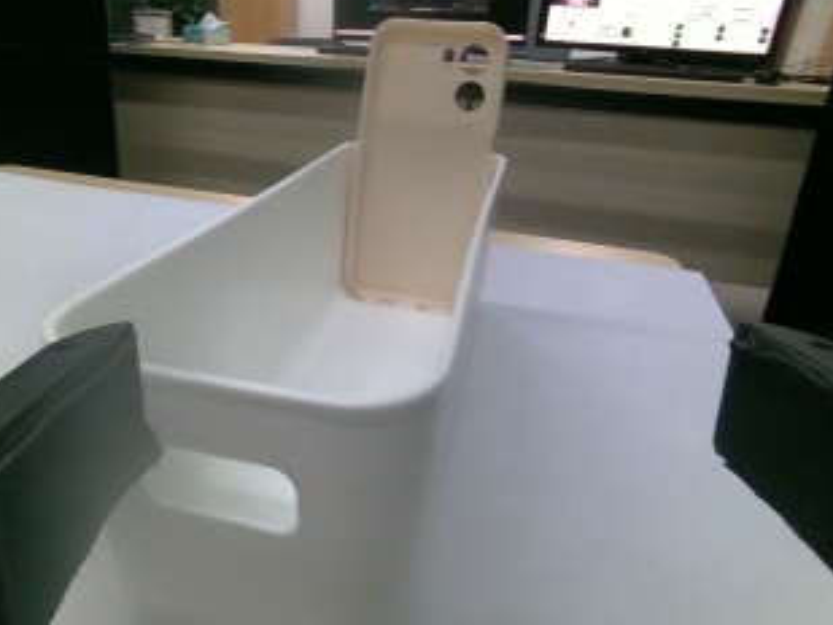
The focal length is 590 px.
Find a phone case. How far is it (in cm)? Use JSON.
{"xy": [427, 152], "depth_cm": 35.7}
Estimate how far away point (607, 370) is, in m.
0.32
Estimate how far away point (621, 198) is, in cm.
150.5
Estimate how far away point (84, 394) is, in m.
0.07
